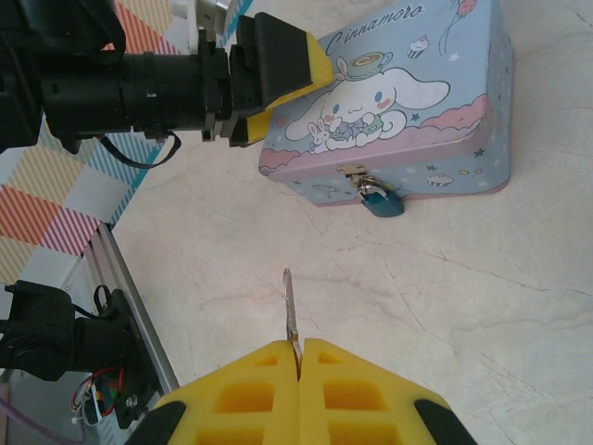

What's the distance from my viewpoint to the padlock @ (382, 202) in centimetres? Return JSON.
{"value_cm": 27.4}

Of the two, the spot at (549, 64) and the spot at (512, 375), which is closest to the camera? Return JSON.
{"value": "spot at (512, 375)"}

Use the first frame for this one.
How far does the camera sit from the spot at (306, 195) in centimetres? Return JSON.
{"value_cm": 32.3}

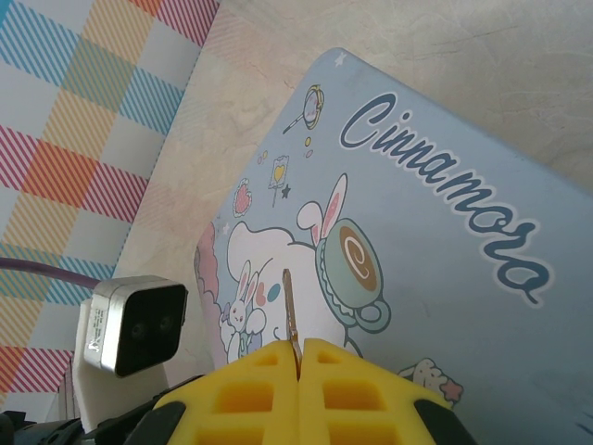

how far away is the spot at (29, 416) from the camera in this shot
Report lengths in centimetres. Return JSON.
{"value_cm": 66.4}

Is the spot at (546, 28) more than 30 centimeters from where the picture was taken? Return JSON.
{"value": false}

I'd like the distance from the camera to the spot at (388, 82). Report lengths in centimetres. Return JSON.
{"value_cm": 12.2}

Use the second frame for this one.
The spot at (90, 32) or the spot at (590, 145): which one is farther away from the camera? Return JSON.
{"value": "spot at (90, 32)"}

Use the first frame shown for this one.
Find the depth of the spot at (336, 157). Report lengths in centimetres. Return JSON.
{"value_cm": 25.0}

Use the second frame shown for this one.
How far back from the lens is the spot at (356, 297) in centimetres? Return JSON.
{"value_cm": 10.8}

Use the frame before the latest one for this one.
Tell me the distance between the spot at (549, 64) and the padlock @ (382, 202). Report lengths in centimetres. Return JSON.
{"value_cm": 15.1}

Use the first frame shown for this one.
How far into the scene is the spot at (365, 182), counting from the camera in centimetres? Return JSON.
{"value_cm": 26.4}

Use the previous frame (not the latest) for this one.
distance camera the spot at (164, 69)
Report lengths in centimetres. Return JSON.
{"value_cm": 24.2}

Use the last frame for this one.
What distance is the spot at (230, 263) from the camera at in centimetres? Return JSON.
{"value_cm": 16.7}

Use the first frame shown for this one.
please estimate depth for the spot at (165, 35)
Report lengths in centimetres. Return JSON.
{"value_cm": 63.4}

